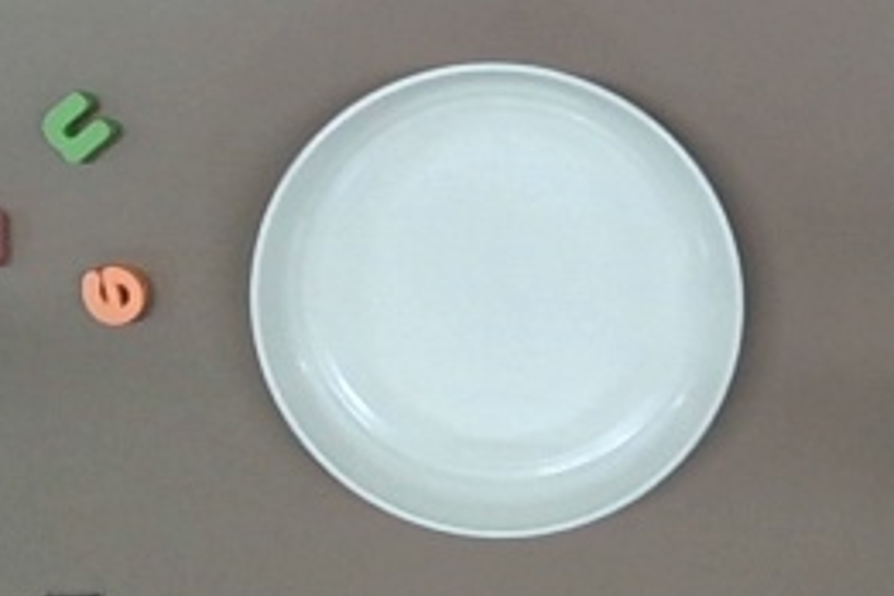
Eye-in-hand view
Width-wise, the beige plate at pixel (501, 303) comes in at 20.1 centimeters.
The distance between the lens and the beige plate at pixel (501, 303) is 55.4 centimeters.
